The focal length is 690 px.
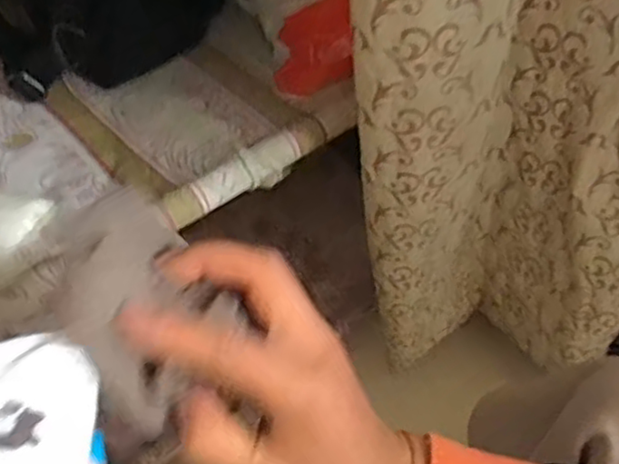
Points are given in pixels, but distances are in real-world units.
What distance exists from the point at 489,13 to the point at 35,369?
1.092 ft

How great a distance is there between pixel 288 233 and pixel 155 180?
432 mm

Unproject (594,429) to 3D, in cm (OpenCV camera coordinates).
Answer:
(16.1, 11.2, 38.6)

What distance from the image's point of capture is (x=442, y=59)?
0.44 metres

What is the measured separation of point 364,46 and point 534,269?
0.38 meters

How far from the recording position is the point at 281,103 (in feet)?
1.91

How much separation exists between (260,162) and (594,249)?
0.32 metres

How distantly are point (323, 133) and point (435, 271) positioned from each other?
19.3 cm

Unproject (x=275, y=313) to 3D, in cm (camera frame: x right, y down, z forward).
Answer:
(-1.5, 3.5, 29.5)

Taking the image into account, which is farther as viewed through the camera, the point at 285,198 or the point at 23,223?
the point at 285,198

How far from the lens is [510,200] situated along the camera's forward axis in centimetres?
68.3

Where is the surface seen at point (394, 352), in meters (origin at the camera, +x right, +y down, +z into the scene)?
(0.098, 0.141, 0.792)

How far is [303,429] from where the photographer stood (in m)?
0.28

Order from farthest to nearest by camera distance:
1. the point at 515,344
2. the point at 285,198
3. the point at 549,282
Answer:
the point at 285,198
the point at 515,344
the point at 549,282

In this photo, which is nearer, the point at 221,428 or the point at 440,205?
the point at 221,428

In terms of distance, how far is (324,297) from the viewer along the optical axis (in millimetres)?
895

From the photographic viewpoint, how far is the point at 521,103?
1.958 ft

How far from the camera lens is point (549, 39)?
53.6cm

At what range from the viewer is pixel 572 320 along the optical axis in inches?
27.30

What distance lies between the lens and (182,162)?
21.56 inches

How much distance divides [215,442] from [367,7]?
10.29 inches

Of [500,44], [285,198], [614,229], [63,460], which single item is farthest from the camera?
[285,198]

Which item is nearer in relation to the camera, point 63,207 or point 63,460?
point 63,460
